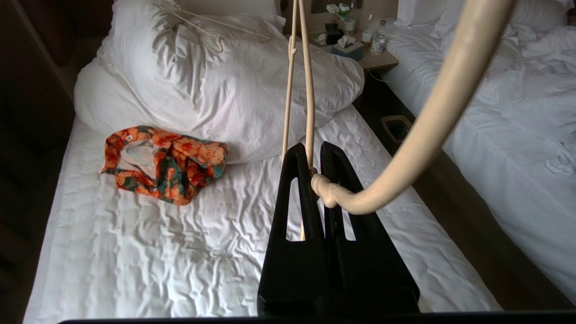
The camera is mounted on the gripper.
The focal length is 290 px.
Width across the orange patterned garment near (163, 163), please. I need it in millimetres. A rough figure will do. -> Somewhere near 223 mm.
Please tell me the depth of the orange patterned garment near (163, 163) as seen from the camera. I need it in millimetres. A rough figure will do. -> It's roughly 932 mm from the lens.
